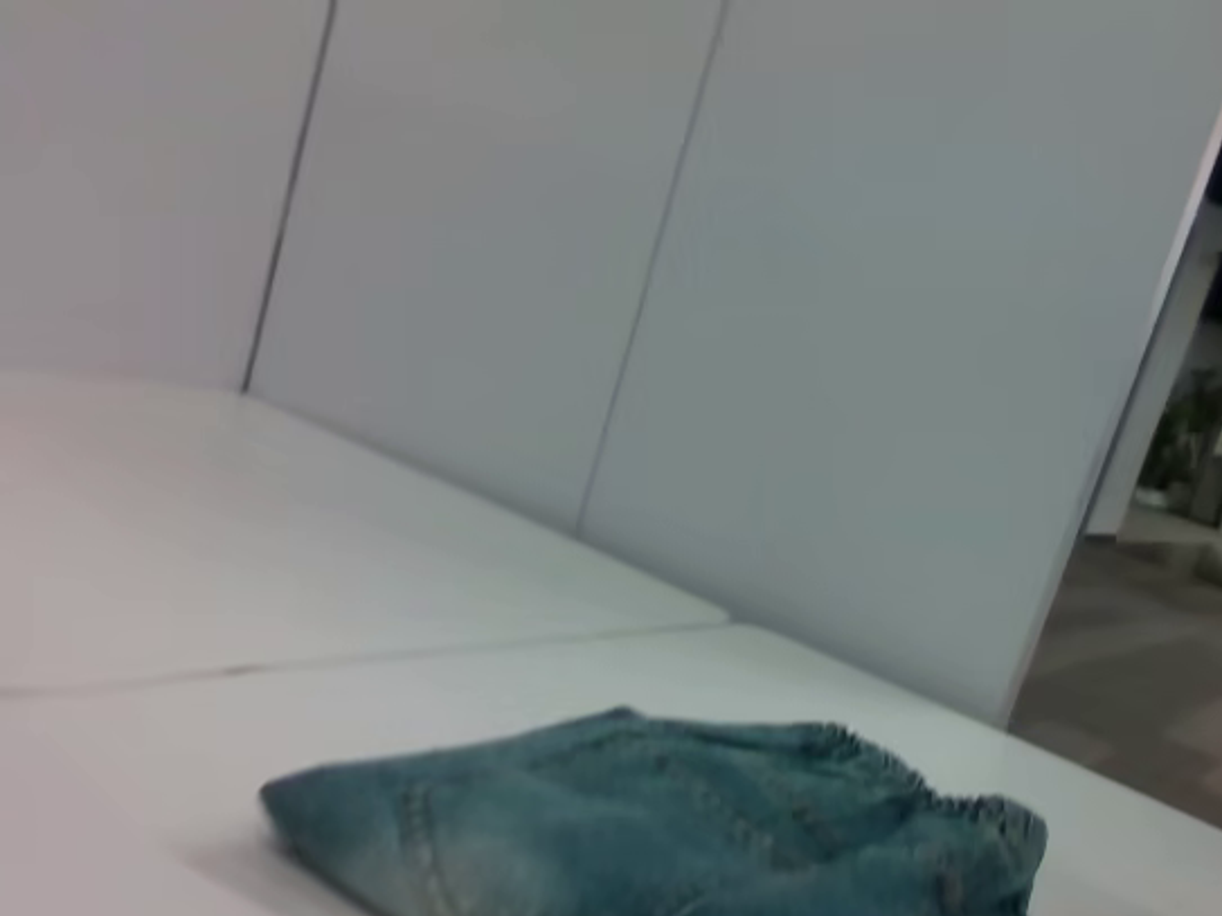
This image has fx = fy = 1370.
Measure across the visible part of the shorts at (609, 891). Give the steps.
Real span ≈ 27.1 cm
Opposite edges: (326, 882), (1028, 906)
Span in pixels = √((1028 − 326)² + (906 − 882)²) = 702 px
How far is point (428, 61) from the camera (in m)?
1.231
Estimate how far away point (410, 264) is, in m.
1.244
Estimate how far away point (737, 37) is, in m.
1.081
